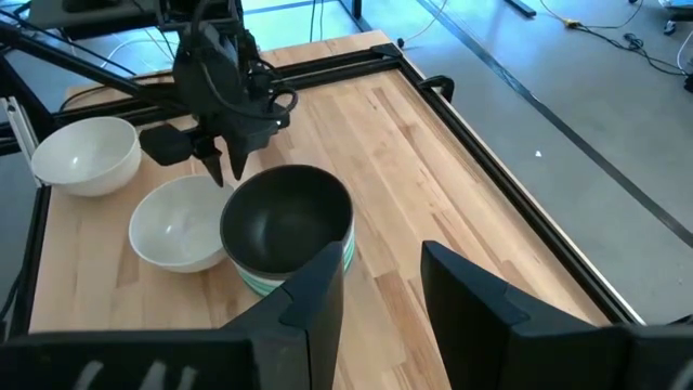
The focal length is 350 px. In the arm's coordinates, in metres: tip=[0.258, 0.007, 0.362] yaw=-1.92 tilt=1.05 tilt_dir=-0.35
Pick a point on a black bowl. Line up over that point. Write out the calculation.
Black bowl: pixel (287, 215)
Where the gripper would land: below the picture
Error right in the picture ≈ -0.100 m
Error up in the picture ≈ 0.222 m
Picture right, in the arm's axes = (cos(yaw), sin(yaw)) = (cos(-1.92), sin(-1.92)) = (-0.342, -0.940)
Picture up, in the arm's axes = (-sin(yaw), cos(yaw)) = (0.940, -0.342)
Move = error right × picture right + error up × picture up = -0.100 × (-0.342, -0.940) + 0.222 × (0.940, -0.342) = (0.243, 0.018) m
New position = tip + move = (0.258, 0.007) + (0.243, 0.018) = (0.501, 0.025) m
Length of the move = √(0.243² + 0.018²) = 0.244 m
Already lined up (within 0.02 m)? 0.244 ≥ 0.02, so no
